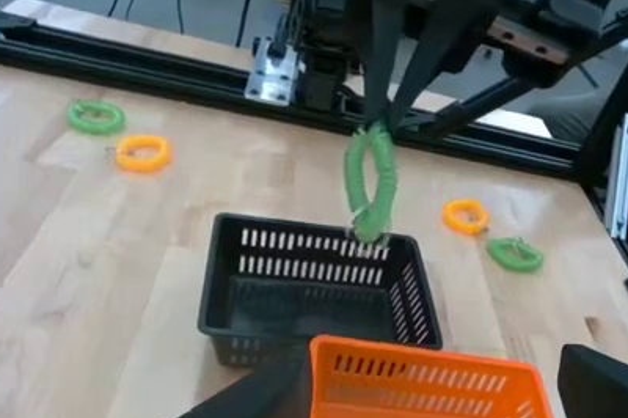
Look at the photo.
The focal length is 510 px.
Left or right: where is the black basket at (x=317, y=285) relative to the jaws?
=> left
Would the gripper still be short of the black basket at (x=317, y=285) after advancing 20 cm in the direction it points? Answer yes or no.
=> yes
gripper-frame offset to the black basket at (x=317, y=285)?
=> left: 6.5 cm / down: 9.6 cm / forward: 29.2 cm
